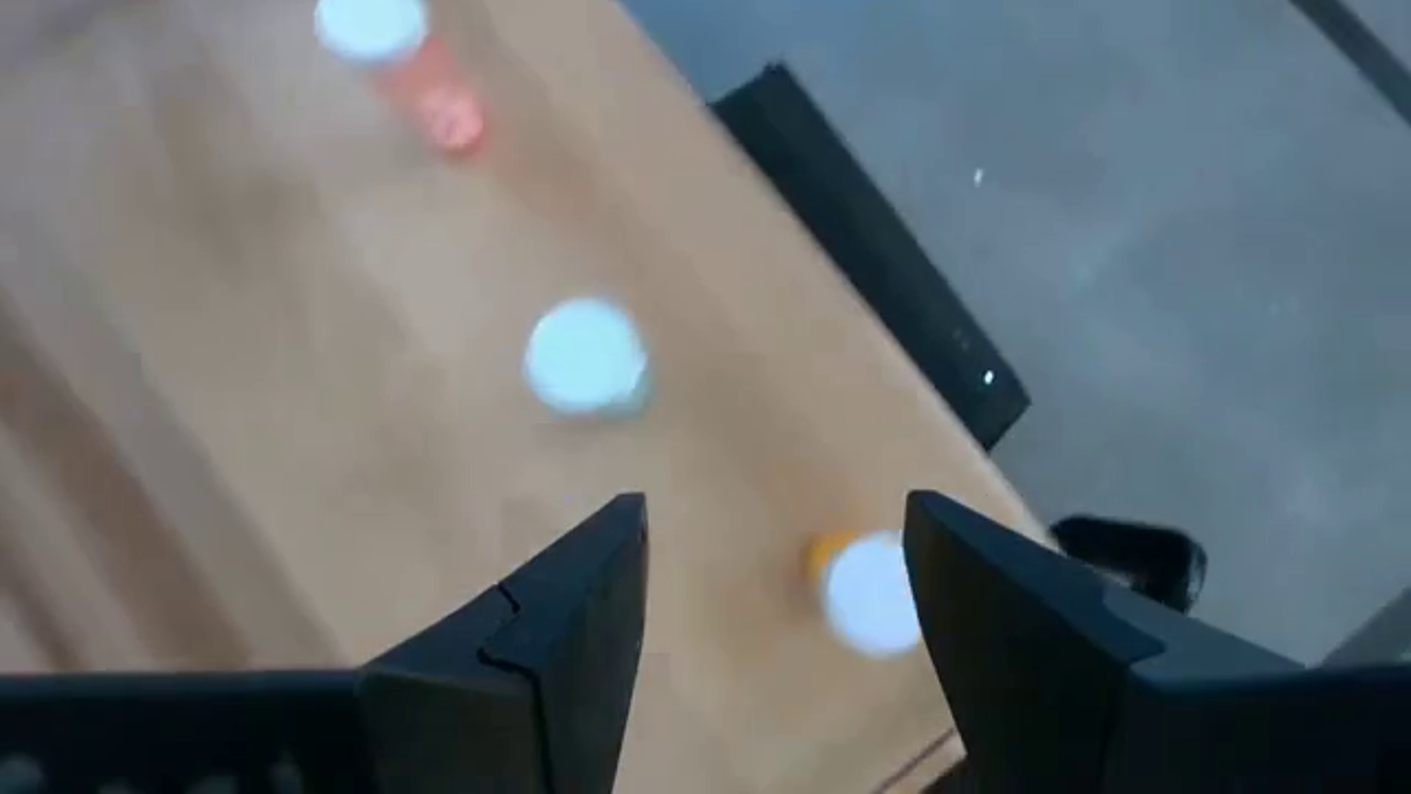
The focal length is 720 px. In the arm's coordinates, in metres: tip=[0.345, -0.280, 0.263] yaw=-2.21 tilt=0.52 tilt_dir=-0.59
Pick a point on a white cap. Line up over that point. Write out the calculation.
White cap: at (869, 607)
Spot straight below the gripper: (765, 513)
Gap right in the picture ≈ 0.021 m
Gap up in the picture ≈ -0.020 m
Picture right, in the arm's axes = (cos(yaw), sin(yaw)) = (cos(-2.21), sin(-2.21)) = (-0.597, -0.803)
Picture up, in the arm's axes = (-sin(yaw), cos(yaw)) = (0.803, -0.597)
Move = gap right * picture right + gap up * picture up = 0.021 * (-0.597, -0.803) + (-0.020) * (0.803, -0.597) = (-0.029, -0.005) m
Goal = tip + move = (0.345, -0.280) + (-0.029, -0.005) = (0.316, -0.285) m
Distance to move = sqrt((-0.029)^2 + (-0.005)^2) = 0.029 m
Lined up before the move (within 0.02 m)? 0.029 >= 0.02, so no
